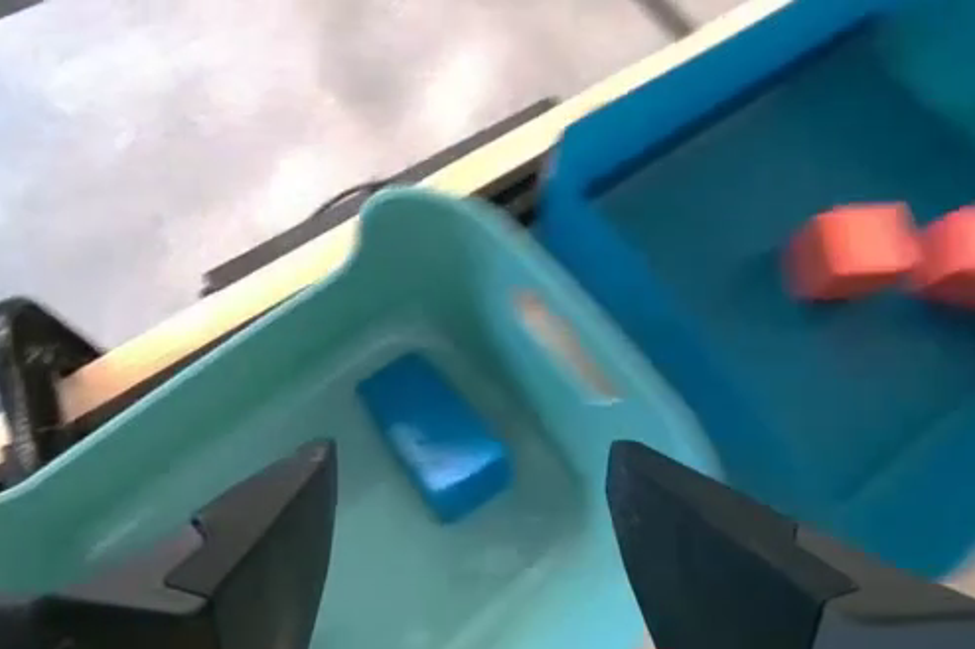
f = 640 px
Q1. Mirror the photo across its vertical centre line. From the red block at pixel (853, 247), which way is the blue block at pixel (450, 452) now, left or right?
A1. Right.

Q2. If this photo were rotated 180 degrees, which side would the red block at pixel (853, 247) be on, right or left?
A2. Left.

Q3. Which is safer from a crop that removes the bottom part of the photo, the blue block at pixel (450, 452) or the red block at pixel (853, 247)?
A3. The red block.

